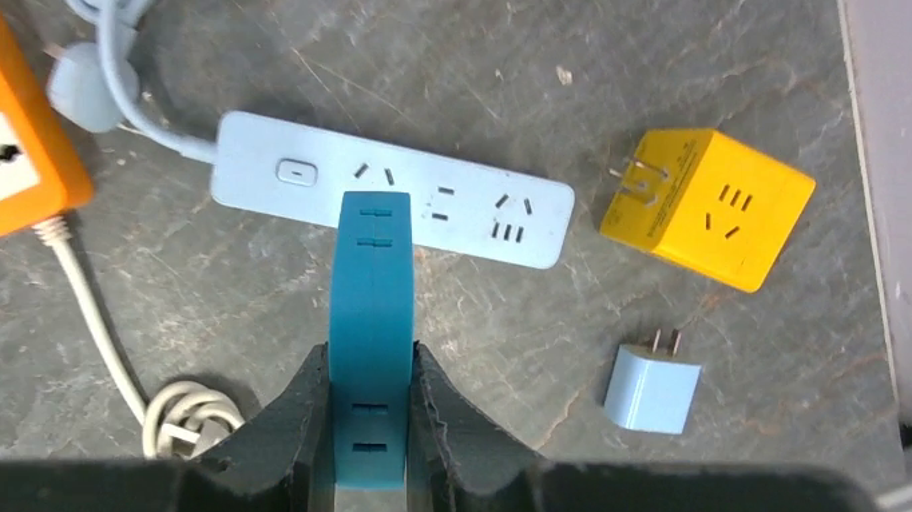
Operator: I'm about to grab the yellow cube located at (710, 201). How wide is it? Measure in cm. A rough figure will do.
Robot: About 8cm.
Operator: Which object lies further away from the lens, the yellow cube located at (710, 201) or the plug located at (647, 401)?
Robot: The plug lies farther out.
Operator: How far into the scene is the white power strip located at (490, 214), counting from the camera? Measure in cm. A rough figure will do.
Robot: Looks like 28cm.
